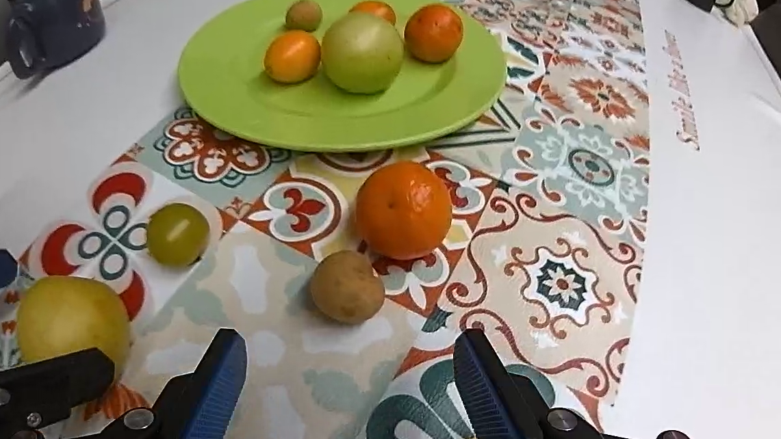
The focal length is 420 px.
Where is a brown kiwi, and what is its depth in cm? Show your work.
Position in the image: (347, 286)
Opposite edges: (325, 257), (364, 321)
Size in the image = √((364 - 325)² + (321 - 257)²) = 75 px
Real size ≈ 2.8 cm
Depth = focal length × real size / size in the image = 420 × 2.8 / 75 = 15.7 cm
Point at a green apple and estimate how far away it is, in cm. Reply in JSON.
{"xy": [363, 52], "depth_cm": 22.0}
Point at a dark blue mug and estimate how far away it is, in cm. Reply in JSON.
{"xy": [54, 15], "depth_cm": 26.6}
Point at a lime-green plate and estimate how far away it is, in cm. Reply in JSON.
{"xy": [234, 93], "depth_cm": 24.3}
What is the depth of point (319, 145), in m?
0.201
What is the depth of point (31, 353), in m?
0.114
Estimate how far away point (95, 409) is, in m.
0.140
